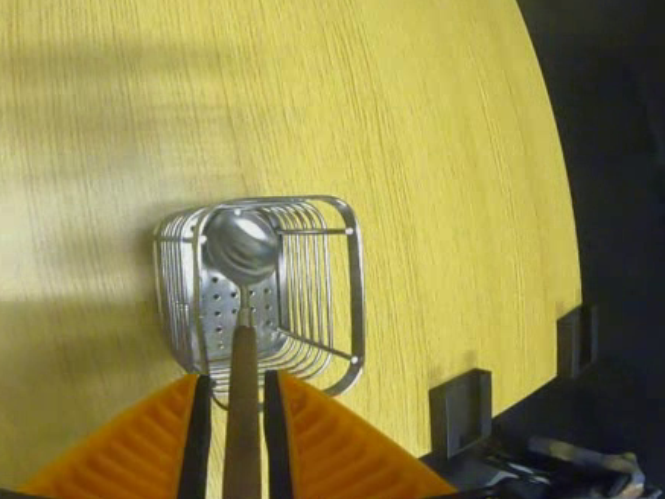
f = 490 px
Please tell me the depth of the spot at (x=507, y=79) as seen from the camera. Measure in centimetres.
About 43.9 cm.
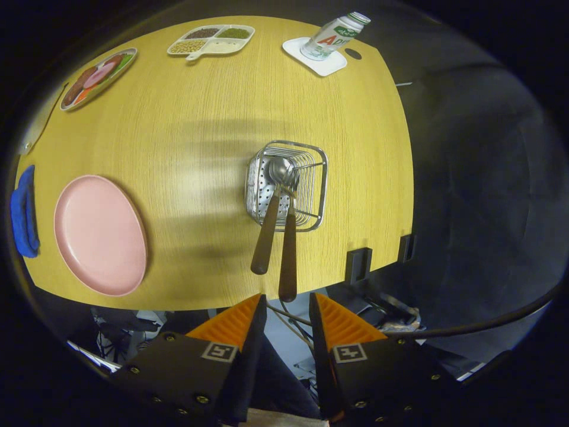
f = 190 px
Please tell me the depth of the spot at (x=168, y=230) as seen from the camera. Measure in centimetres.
About 24.9 cm.
